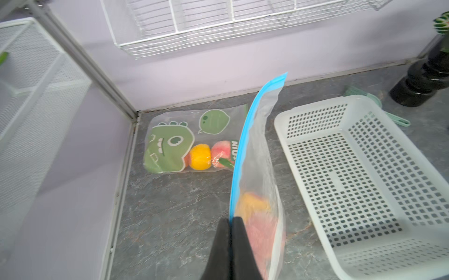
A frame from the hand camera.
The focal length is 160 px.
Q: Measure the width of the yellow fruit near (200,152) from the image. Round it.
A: 6 cm
